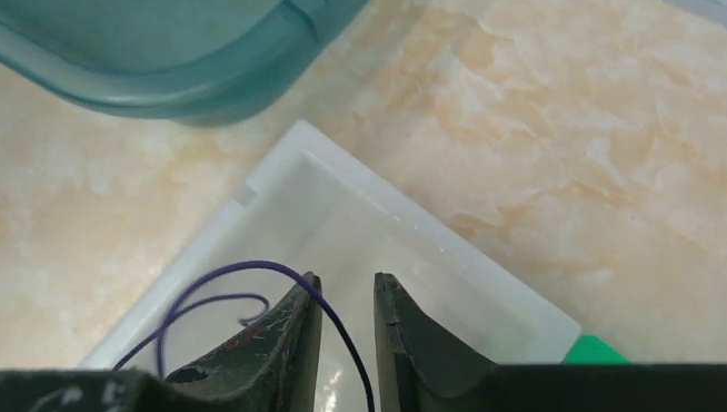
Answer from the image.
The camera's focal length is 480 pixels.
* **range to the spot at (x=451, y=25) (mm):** 275
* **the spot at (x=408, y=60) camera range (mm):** 270
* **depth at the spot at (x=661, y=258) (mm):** 232
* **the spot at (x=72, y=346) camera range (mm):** 235
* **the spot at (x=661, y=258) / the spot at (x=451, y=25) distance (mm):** 166
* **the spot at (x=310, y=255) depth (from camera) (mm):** 238
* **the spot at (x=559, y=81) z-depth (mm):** 262
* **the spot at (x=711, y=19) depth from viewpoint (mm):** 269
